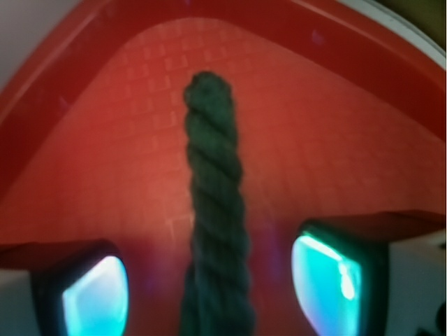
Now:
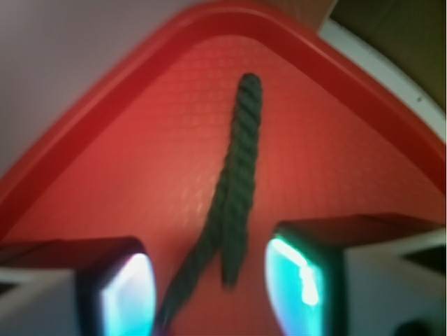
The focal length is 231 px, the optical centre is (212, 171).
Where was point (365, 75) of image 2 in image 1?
[412, 48]
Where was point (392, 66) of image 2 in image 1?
[427, 33]
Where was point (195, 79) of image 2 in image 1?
[129, 98]
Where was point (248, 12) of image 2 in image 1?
out of view
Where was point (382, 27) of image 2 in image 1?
out of view
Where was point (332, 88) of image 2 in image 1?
[358, 76]
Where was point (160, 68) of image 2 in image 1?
[71, 91]
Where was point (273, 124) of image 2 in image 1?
[272, 153]
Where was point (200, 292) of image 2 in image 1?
out of view
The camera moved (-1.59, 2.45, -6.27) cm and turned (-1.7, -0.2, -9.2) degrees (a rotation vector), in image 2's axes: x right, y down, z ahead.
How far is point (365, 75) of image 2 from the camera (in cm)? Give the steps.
Same point in image 1: (412, 48)
Lens distortion: too large to triangulate
Estimated depth: about 13.5 cm
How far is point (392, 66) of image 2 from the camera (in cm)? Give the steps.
Same point in image 1: (427, 33)
Lens distortion: too large to triangulate
Estimated depth: about 16.2 cm
